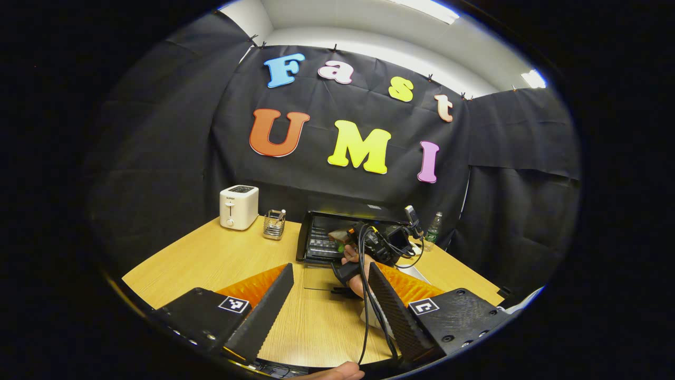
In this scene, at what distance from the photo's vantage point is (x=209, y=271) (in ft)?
0.903

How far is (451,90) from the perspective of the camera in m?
0.837

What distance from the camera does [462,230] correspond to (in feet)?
2.877

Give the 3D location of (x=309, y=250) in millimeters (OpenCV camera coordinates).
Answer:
(-75, 184, 458)

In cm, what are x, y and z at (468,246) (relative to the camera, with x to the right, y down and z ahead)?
(91.8, 40.9, 84.3)

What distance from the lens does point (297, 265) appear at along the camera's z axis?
1.386ft

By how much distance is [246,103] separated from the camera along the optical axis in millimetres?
682

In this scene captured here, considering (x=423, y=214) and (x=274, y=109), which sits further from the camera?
(x=423, y=214)

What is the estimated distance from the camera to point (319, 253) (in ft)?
1.515

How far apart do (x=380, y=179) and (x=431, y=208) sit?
406 millimetres

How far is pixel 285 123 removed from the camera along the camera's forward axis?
749 millimetres

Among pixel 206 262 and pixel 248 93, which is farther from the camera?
pixel 248 93

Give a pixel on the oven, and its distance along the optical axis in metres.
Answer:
(316, 239), 0.528 metres

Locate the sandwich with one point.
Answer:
[338, 235]

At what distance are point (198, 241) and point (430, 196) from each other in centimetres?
113.2

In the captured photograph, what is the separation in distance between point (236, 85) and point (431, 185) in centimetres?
132.0

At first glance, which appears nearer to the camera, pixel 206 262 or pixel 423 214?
pixel 206 262

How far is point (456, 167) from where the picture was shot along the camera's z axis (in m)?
0.893

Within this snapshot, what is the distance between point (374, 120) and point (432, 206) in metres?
0.673
